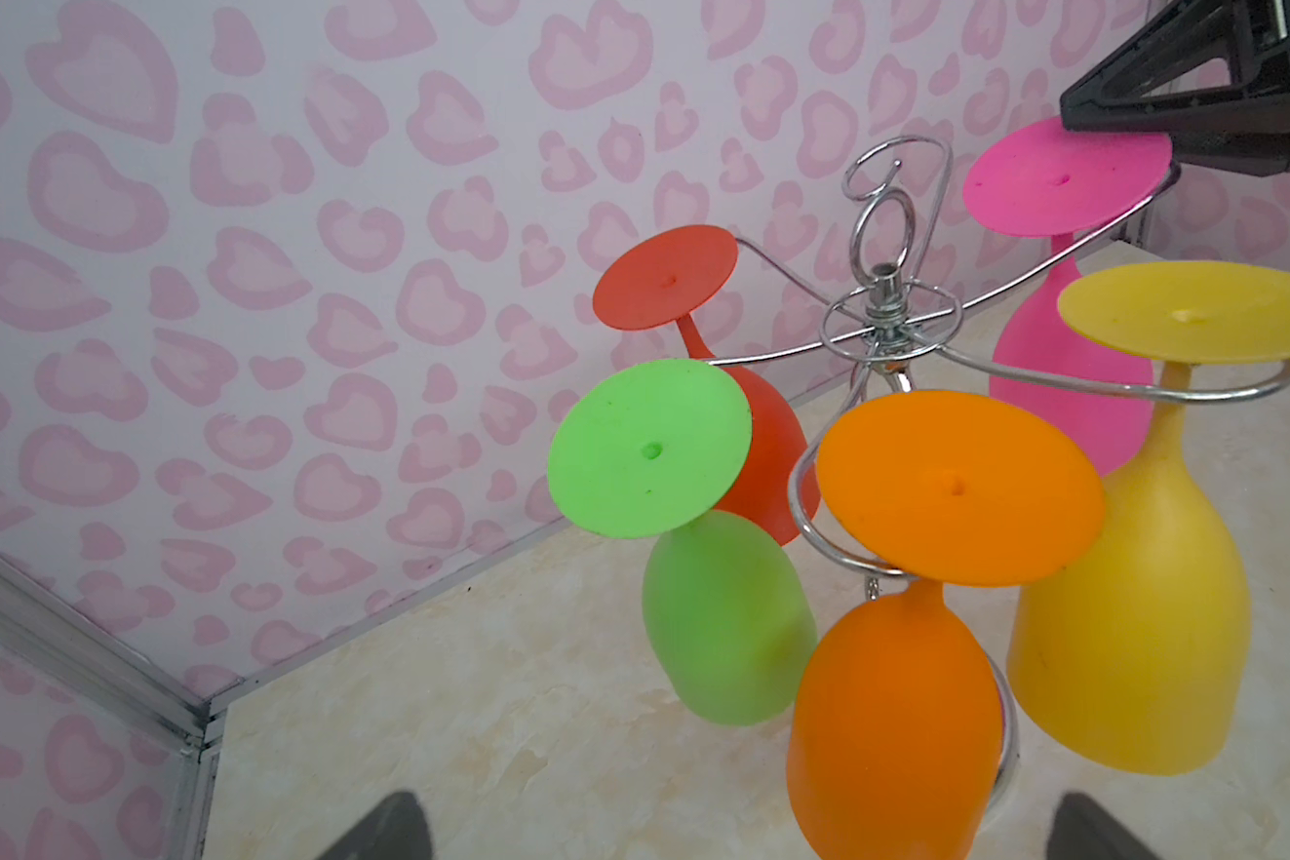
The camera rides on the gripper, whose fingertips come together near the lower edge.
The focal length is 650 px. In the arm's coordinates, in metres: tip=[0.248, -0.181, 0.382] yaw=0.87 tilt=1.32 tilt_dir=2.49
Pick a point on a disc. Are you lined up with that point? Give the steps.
Disc: at (647, 454)
Spot straight below the gripper: below the picture
Gap right in the picture ≈ -0.039 m
Gap up in the picture ≈ 0.144 m
Picture right, in the arm's axes = (cos(yaw), sin(yaw)) = (cos(0.87), sin(0.87)) = (0.645, 0.764)
Picture up, in the arm's axes = (-sin(yaw), cos(yaw)) = (-0.764, 0.645)
Move = gap right · picture right + gap up · picture up = -0.039 · (0.645, 0.764) + 0.144 · (-0.764, 0.645) = (-0.135, 0.063) m
Target = tip + move = (0.248, -0.181) + (-0.135, 0.063) = (0.113, -0.118) m
Distance to move = √((-0.135)² + 0.063²) = 0.149 m
Lined up (within 0.02 m)? 0.149 ≥ 0.02, so no
